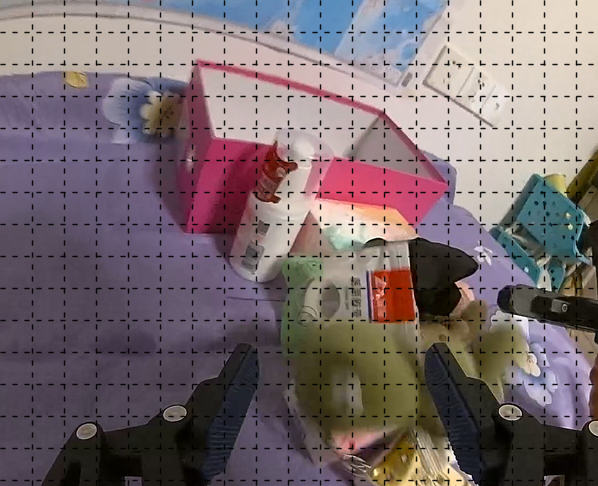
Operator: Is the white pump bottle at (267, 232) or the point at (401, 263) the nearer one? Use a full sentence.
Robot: Weighing the white pump bottle at (267, 232) against the point at (401, 263) for camera distance, the nearer is the point at (401, 263).
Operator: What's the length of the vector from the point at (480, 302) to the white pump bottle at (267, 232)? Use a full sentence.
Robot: The actual distance between the point at (480, 302) and the white pump bottle at (267, 232) is close to 19 cm.
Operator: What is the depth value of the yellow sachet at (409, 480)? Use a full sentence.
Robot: The depth of the yellow sachet at (409, 480) is 14 cm.
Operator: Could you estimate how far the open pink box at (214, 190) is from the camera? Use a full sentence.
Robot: In this image, the depth of the open pink box at (214, 190) is roughly 25 cm.
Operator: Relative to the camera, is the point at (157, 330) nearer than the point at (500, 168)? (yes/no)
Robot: yes
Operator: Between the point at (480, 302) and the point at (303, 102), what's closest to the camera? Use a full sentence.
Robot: Of the point at (480, 302) and the point at (303, 102), the shallower in depth is the point at (480, 302).
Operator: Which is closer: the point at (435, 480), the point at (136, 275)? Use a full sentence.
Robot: Looking at the point at (435, 480) and the point at (136, 275), the camera sits closer to the point at (435, 480).
